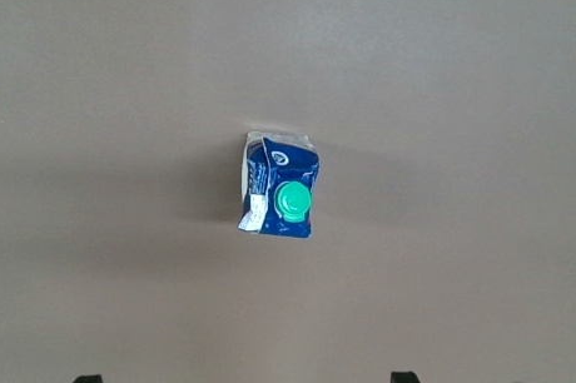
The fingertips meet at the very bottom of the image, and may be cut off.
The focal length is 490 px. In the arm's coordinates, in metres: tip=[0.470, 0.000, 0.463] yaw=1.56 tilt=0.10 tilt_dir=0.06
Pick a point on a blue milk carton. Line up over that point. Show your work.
Blue milk carton: at (281, 162)
Going straight down, the gripper lands at: (261, 206)
Error right in the picture ≈ 0.018 m
Error up in the picture ≈ 0.036 m
Picture right, in the arm's axes = (cos(yaw), sin(yaw)) = (cos(1.56), sin(1.56)) = (0.011, 1.000)
Picture up, in the arm's axes = (-sin(yaw), cos(yaw)) = (-1.000, 0.011)
Move = error right · picture right + error up · picture up = 0.018 · (0.011, 1.000) + 0.036 · (-1.000, 0.011) = (-0.036, 0.018) m
Goal = tip + move = (0.470, 0.000) + (-0.036, 0.018) = (0.434, 0.018) m
Distance to move = √((-0.036)² + 0.018²) = 0.040 m
Lined up before the move (within 0.02 m)? 0.040 ≥ 0.02, so no
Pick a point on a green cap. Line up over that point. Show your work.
Green cap: at (292, 197)
Going straight down, the gripper lands at: (261, 206)
Error right in the picture ≈ 0.027 m
Error up in the picture ≈ 0.007 m
Picture right, in the arm's axes = (cos(yaw), sin(yaw)) = (cos(1.56), sin(1.56)) = (0.011, 1.000)
Picture up, in the arm's axes = (-sin(yaw), cos(yaw)) = (-1.000, 0.011)
Move = error right · picture right + error up · picture up = 0.027 · (0.011, 1.000) + 0.007 · (-1.000, 0.011) = (-0.007, 0.027) m
Goal = tip + move = (0.470, 0.000) + (-0.007, 0.027) = (0.463, 0.027) m
Distance to move = √((-0.007)² + 0.027²) = 0.028 m
Lined up before the move (within 0.02 m)? 0.028 ≥ 0.02, so no
